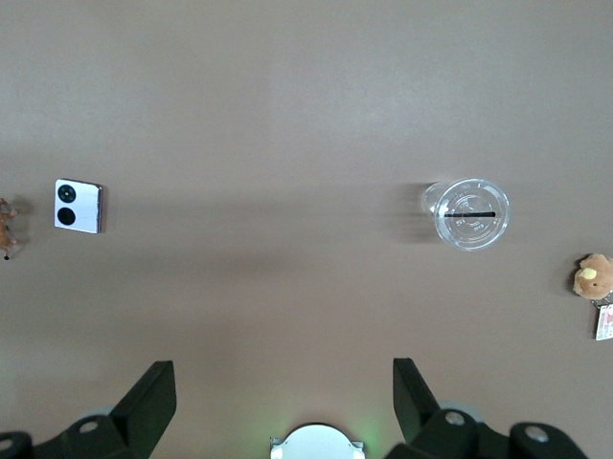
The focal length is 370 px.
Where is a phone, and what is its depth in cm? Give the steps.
Pixel: (78, 206)
Endpoints: (76, 230), (79, 181)
Span in pixels = √((79 − 76)² + (230 − 181)²) = 49 px
Actual span ≈ 8.8 cm
Depth = focal length × actual span ÷ span in pixels = 370 × 8.8 ÷ 49 = 66.4 cm
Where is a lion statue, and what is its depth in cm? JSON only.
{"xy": [3, 237], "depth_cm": 64.2}
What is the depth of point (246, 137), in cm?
61.2
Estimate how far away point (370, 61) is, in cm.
58.0
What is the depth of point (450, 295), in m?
0.662
